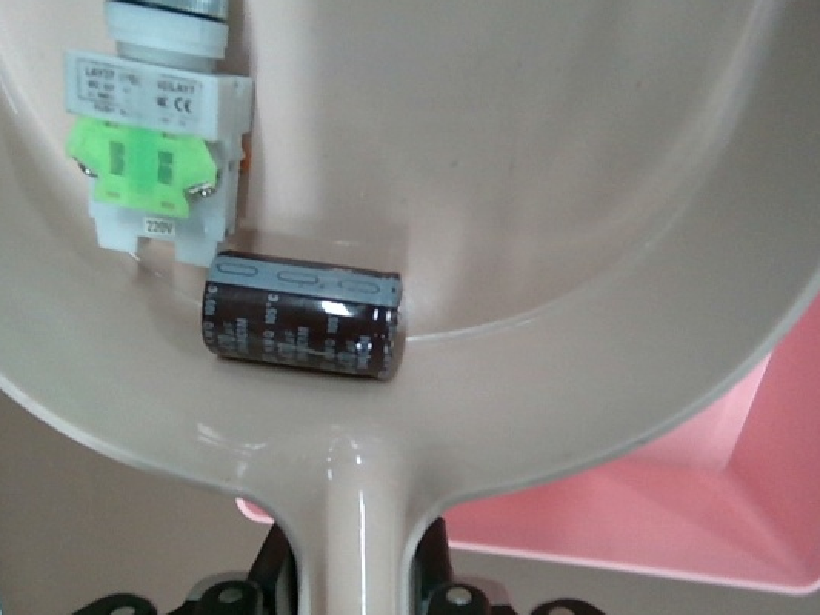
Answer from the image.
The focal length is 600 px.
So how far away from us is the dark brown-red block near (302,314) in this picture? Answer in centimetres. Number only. 16.9
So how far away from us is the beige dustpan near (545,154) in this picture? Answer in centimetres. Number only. 17.3
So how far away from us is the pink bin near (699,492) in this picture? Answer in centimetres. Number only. 38.6
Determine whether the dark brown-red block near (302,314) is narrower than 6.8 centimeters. yes
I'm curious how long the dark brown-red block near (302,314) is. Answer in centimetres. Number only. 5.6
